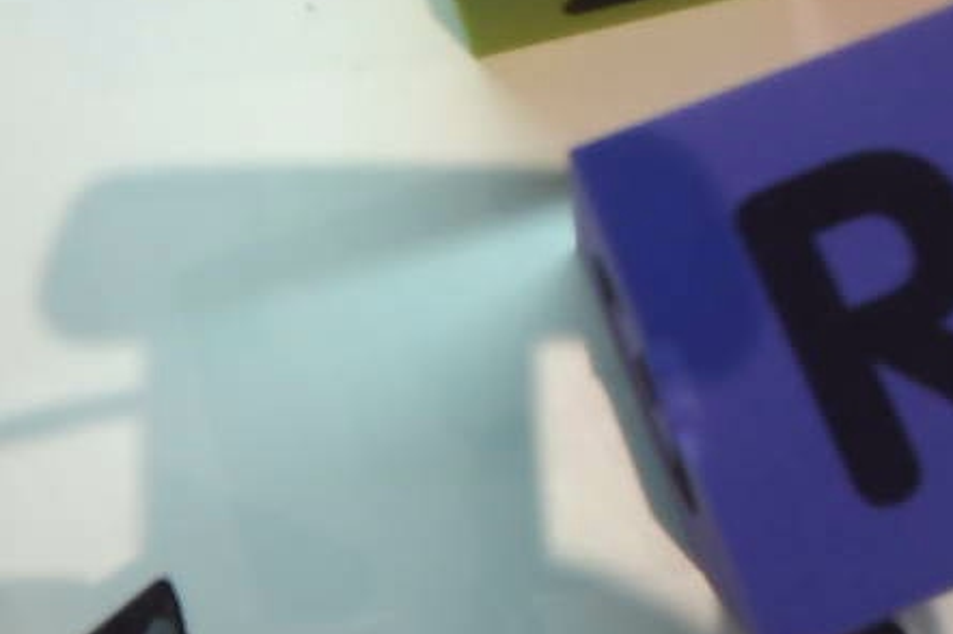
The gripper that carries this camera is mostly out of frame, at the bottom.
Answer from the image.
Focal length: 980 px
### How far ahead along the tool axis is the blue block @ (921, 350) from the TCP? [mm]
10

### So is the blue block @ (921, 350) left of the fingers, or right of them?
right

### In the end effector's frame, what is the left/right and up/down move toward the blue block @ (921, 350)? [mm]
39 right, then 25 up

